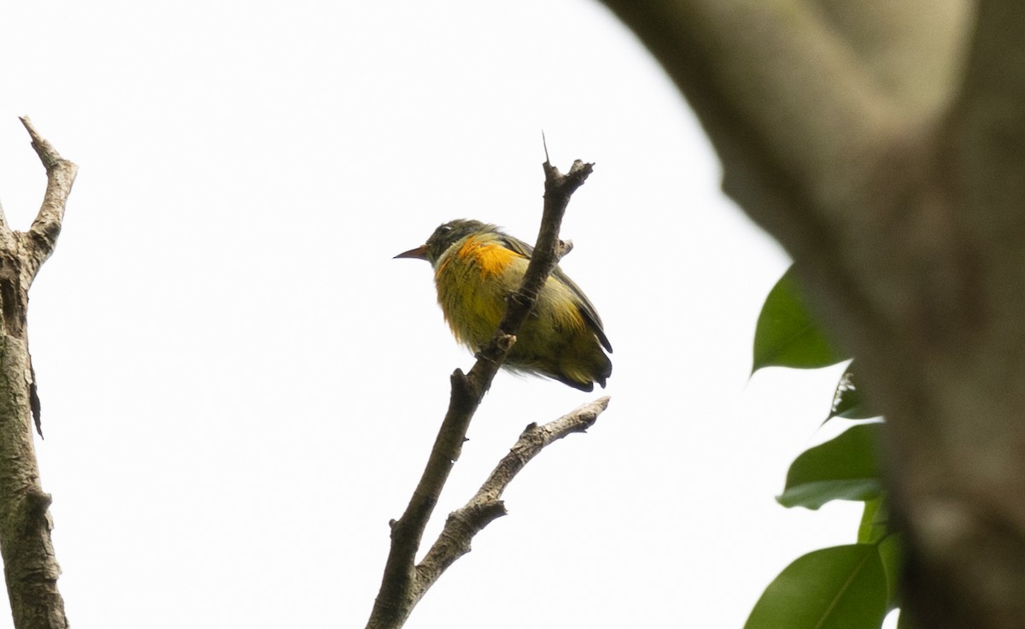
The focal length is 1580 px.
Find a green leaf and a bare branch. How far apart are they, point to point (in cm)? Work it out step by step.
Green leaf: at (825, 592), depth: about 45.8 cm
Bare branch: at (496, 489), depth: about 57.0 cm
Difference in the image plane: about 9.8 cm
Depth difference = 57.0 - 45.8 = 11.2 cm
Distance = sqrt(difference in the image plane^2 + depth difference^2) = sqrt(9.8^2 + 11.2^2) = 14.9 cm
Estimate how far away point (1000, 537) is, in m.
0.32
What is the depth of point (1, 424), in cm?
53.2
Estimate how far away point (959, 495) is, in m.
0.32
